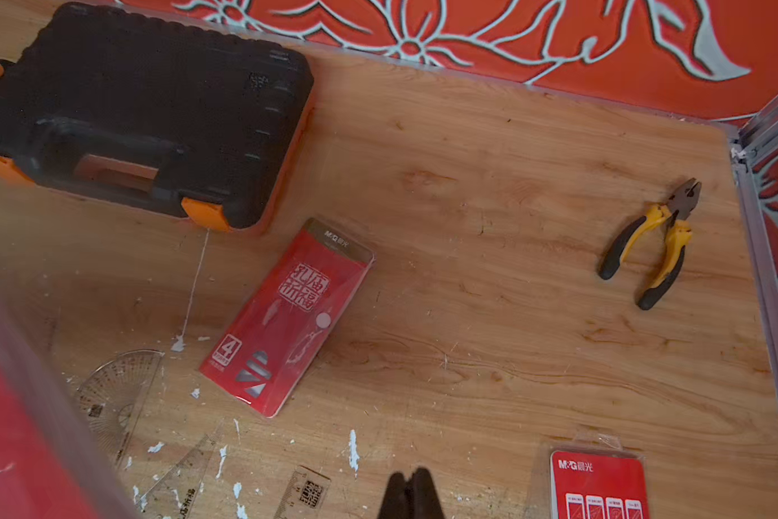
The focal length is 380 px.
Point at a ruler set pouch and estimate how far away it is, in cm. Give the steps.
Pixel: (270, 343)
Endpoints: (257, 290), (325, 339)
Apparent size = √((325 - 257)² + (339 - 290)²) = 84 px
Real size ≈ 7.5 cm
Depth = focal length · real size / apparent size = 380 · 7.5 / 84 = 33.9 cm
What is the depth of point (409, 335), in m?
0.35
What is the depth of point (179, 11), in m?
0.50
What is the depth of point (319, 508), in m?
0.29
